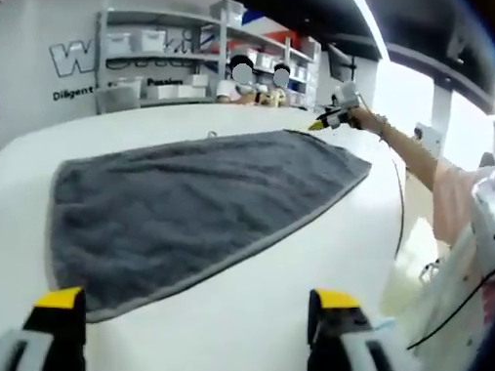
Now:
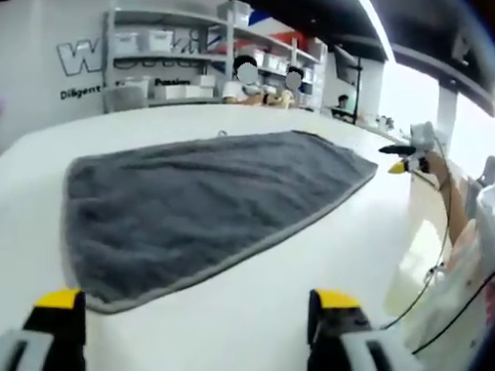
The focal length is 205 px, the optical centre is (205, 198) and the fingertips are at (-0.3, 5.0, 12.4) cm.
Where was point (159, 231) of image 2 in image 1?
[142, 237]
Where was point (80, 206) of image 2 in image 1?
[64, 212]
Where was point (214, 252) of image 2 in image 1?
[196, 260]
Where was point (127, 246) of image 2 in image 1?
[109, 253]
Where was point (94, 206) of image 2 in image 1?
[77, 212]
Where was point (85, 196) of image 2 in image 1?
[69, 202]
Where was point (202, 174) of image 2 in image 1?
[188, 176]
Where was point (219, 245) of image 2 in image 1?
[202, 253]
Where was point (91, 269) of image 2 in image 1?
[72, 278]
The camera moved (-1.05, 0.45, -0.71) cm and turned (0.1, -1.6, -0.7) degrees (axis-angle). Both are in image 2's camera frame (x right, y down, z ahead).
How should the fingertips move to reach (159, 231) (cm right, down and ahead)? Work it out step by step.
Match in image 1: (142, 237)
Lens distortion: too large to triangulate
Depth by eye: about 18.3 cm
Right of the camera = (x - centre x) * depth / focal length = (159 - 205) * 18.3 / 205 = -4.1 cm
Down from the camera = (y - centre y) * depth / focal length = (231 - 198) * 18.3 / 205 = 2.9 cm
Offset = (right, down, depth) - fingertips = (-4.1, 2.9, 18.3) - (-0.3, 5.0, 12.4) = (-3.8, -2.1, 5.9) cm
Between the fingers? no
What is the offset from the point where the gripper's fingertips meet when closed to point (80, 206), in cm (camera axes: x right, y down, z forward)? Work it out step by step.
Match in image 1: (64, 212)
Lens distortion: too large to triangulate
Depth by eye: about 20.3 cm
Right of the camera: about -14.3 cm
Down from the camera: about 0.9 cm
Offset = (right, down, depth) - fingertips = (-14.3, 0.9, 20.3) - (-0.3, 5.0, 12.4) = (-14.0, -4.1, 7.9) cm
Between the fingers? no
